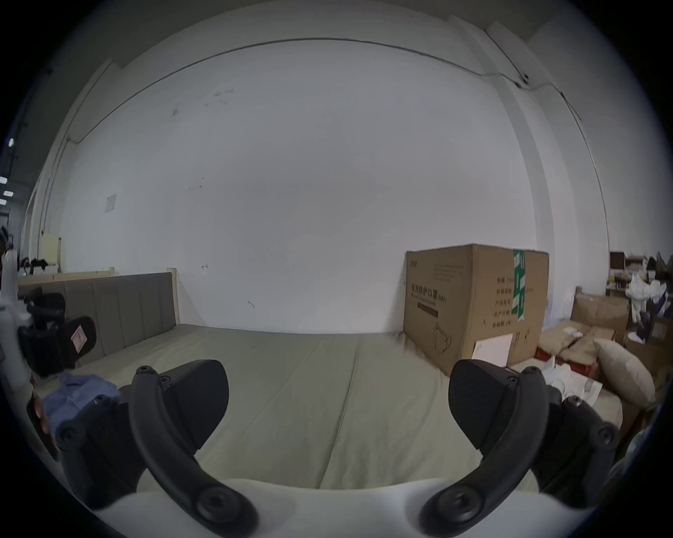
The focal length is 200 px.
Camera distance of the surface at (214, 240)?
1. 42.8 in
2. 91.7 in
1
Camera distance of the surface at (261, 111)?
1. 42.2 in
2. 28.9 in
1
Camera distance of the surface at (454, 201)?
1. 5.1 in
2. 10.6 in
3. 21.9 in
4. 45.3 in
4
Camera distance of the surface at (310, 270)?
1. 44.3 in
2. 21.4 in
1
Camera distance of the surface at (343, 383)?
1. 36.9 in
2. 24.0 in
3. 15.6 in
2
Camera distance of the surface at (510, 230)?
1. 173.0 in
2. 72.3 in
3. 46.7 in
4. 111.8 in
3
